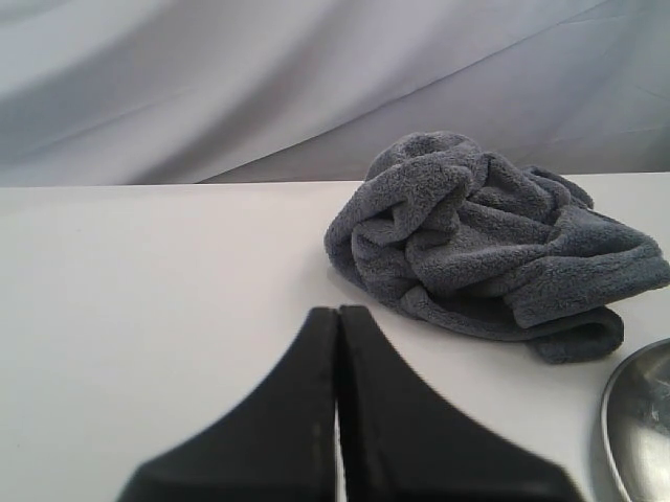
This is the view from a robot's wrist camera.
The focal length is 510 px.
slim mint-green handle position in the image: Not in this picture
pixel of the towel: [492, 234]
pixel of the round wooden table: No round wooden table visible
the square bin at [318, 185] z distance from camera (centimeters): Not visible
